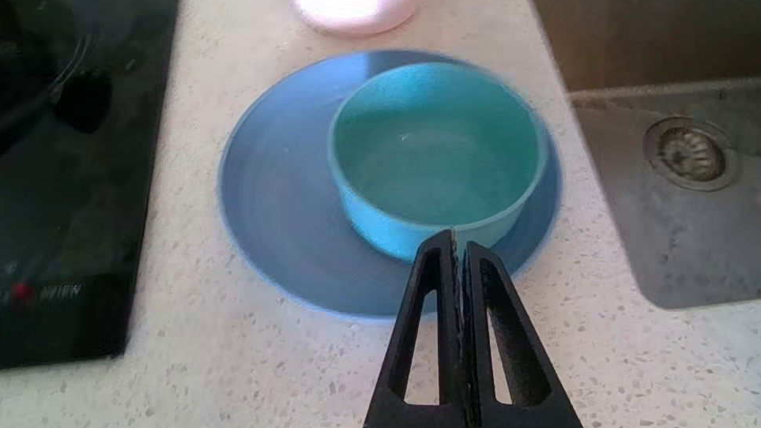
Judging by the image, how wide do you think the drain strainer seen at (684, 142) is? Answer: About 10.6 centimetres
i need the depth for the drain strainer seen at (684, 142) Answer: About 64.5 centimetres
